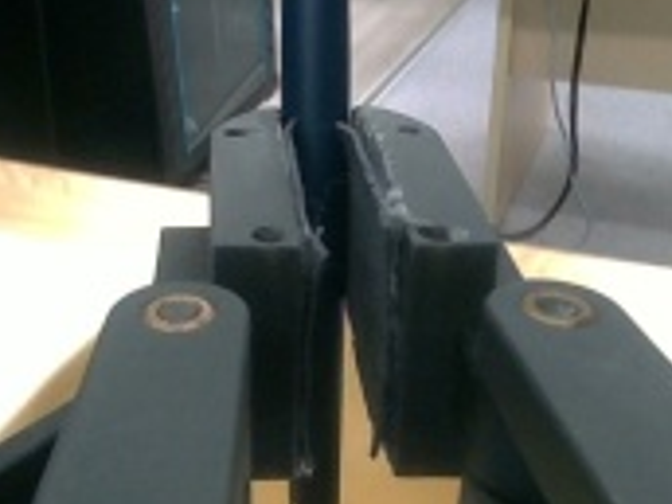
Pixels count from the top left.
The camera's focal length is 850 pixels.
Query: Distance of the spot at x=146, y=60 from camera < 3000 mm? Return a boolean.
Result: True
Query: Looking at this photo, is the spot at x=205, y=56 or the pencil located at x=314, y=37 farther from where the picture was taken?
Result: The spot at x=205, y=56 is farther.
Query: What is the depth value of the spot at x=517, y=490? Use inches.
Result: 3 in.
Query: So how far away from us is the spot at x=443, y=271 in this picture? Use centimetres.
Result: Approximately 8 cm.
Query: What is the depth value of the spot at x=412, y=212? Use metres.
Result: The camera is 0.08 m from the spot at x=412, y=212.
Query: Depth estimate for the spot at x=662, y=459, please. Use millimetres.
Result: 61 mm.
